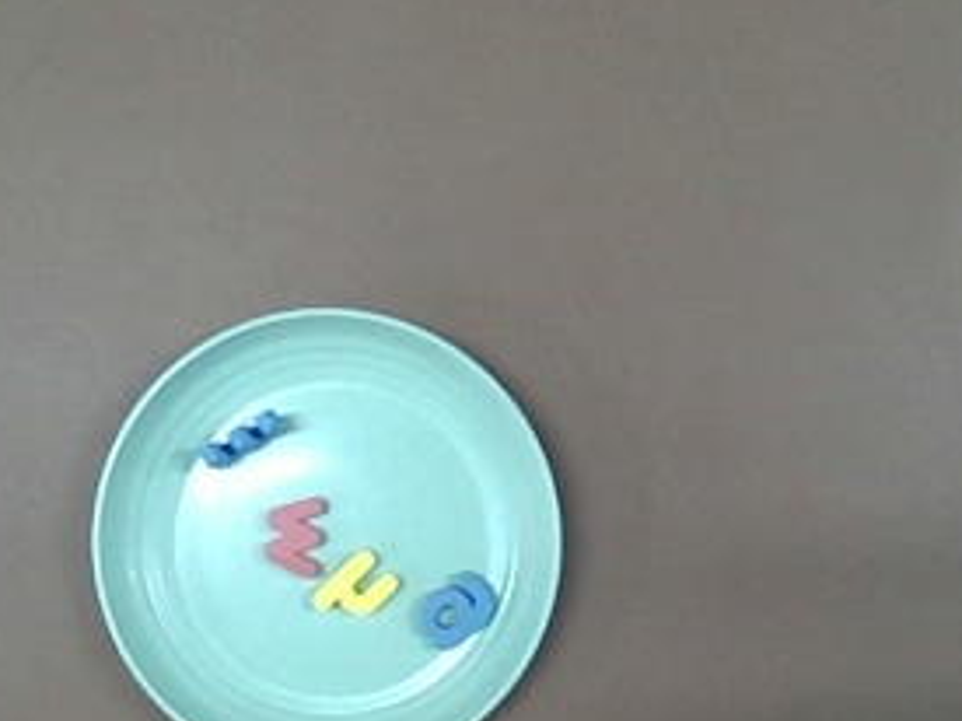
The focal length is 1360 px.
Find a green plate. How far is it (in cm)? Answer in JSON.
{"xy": [302, 673], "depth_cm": 59.8}
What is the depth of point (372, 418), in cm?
59.4
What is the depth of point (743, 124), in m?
0.599
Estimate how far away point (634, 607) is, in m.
0.607
